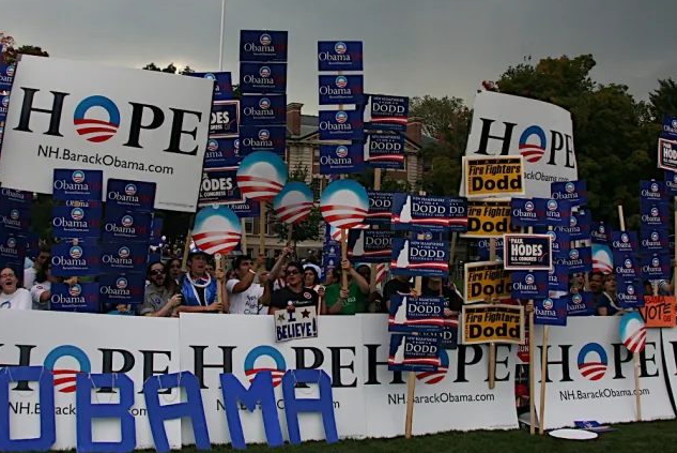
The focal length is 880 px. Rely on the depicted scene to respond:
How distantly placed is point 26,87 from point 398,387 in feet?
19.1

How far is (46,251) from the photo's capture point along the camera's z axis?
13.4 metres

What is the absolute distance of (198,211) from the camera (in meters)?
11.0

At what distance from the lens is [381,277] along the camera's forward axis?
1139cm

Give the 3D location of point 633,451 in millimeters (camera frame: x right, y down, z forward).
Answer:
(3325, 2525, 10074)

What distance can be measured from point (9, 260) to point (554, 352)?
7.43 m

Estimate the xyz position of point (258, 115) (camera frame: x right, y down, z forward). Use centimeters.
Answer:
(-107, -149, 1168)

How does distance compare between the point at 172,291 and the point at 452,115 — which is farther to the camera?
the point at 452,115

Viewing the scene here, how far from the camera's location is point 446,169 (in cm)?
4847

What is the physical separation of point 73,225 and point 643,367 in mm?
7912

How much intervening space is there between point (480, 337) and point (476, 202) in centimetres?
166

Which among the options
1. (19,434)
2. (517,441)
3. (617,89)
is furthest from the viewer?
(617,89)

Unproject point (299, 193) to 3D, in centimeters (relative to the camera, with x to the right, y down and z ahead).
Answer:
(-51, -44, 1160)

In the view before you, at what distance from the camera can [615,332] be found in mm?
12253

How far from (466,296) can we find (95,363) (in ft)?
14.6

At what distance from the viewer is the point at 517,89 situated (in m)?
45.7

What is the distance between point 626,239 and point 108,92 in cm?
741

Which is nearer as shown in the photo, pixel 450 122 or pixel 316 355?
pixel 316 355

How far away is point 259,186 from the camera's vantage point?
448 inches

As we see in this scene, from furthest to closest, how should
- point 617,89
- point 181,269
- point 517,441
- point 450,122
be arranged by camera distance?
point 450,122
point 617,89
point 181,269
point 517,441

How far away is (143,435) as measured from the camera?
9.10m

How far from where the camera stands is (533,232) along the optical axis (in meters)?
11.5

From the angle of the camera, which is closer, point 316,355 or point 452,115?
point 316,355
